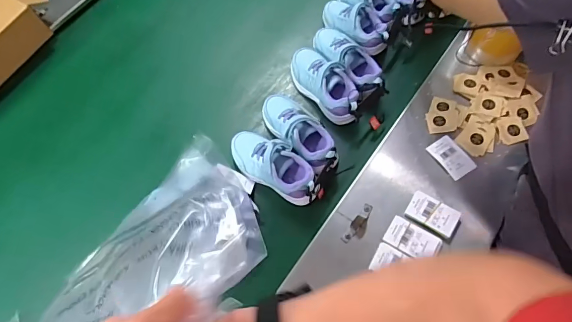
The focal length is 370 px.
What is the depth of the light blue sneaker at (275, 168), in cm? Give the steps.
Edge pixels: (231, 139), (318, 190)
Physical span across the view: about 18.2 cm
Span in the image = sqrt((318 - 231)^2 + (190 - 139)^2) = 101 px
Depth = focal length * physical span / span in the image = 370 * 18.2 / 101 = 66.7 cm
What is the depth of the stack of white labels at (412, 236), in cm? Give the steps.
Edge pixels: (388, 226), (437, 253)
Physical span across the view: about 9.1 cm
Span in the image = sqrt((437 - 388)^2 + (253 - 226)^2) = 56 px
Depth = focal length * physical span / span in the image = 370 * 9.1 / 56 = 60.1 cm
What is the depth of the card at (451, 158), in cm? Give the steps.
Edge pixels: (435, 141), (466, 174)
Physical span across the view: about 8.2 cm
Span in the image = sqrt((466 - 435)^2 + (174 - 141)^2) = 45 px
Depth = focal length * physical span / span in the image = 370 * 8.2 / 45 = 67.4 cm
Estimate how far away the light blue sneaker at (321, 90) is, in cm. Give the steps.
Edge pixels: (292, 57), (356, 117)
Physical span across the view: about 17.4 cm
Span in the image = sqrt((356 - 292)^2 + (117 - 57)^2) = 88 px
Depth = focal length * physical span / span in the image = 370 * 17.4 / 88 = 73.2 cm
